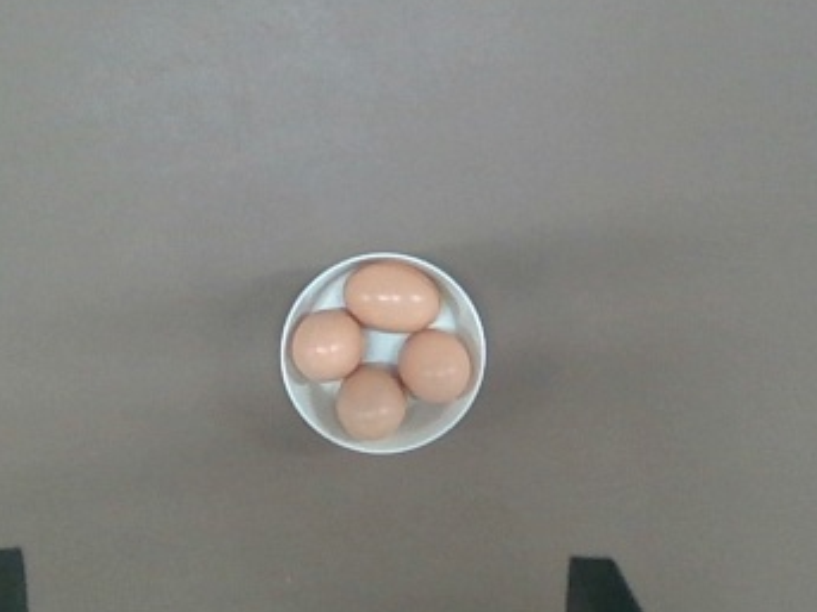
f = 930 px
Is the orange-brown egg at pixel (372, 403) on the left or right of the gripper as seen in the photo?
right
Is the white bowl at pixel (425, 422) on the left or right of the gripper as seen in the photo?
right
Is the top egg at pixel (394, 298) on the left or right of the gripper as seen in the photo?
right
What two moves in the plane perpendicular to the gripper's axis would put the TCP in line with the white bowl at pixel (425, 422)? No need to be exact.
2in right / 4in down
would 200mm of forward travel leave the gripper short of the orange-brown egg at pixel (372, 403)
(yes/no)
yes
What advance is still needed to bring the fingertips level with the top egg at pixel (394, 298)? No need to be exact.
15in
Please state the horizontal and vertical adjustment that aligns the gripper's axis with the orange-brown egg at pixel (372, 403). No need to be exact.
1in right / 3in down
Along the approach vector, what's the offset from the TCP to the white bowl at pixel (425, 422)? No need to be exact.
15in
